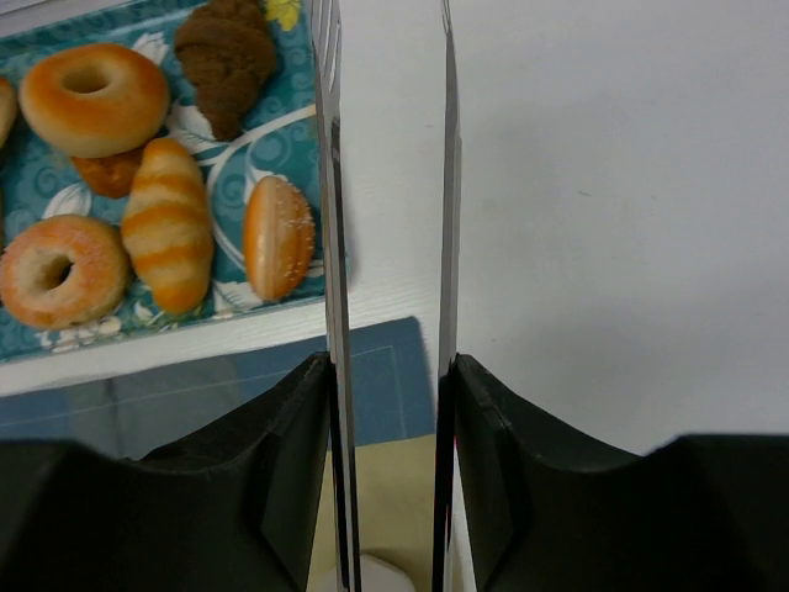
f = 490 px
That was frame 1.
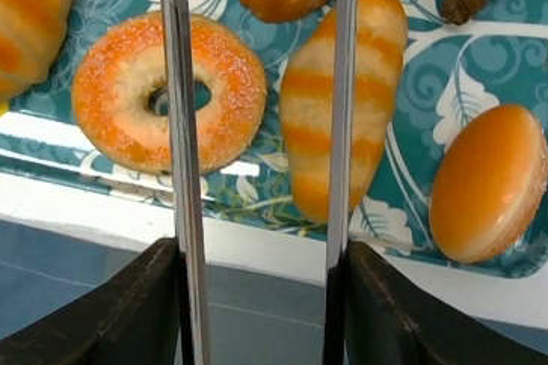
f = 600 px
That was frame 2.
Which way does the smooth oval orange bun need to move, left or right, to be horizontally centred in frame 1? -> right
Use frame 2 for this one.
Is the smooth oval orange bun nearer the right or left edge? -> right
